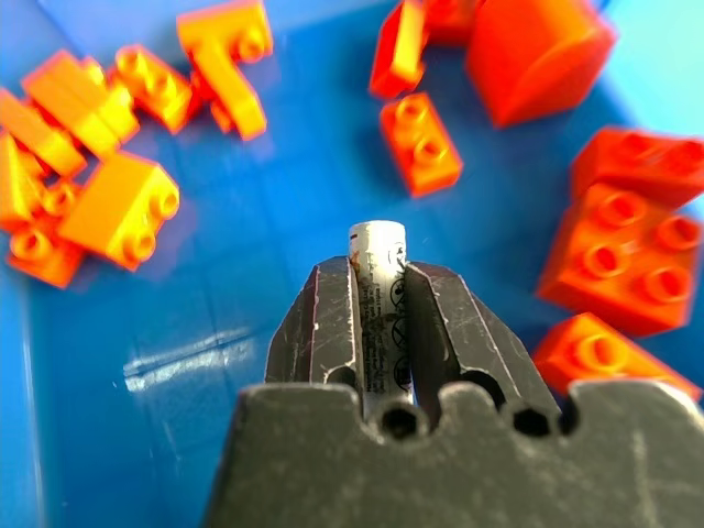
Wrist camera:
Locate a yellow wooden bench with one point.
I don't see a yellow wooden bench.
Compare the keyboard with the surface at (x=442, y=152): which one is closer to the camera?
There isn't a keyboard in this view.
